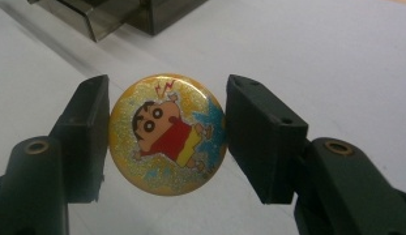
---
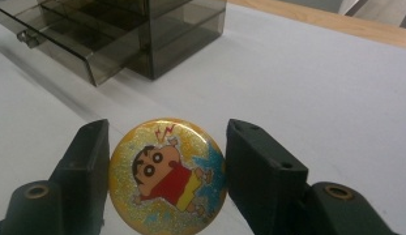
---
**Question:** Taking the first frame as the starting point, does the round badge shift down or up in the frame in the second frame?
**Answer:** Down.

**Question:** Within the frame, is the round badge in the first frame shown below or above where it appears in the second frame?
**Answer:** Above.

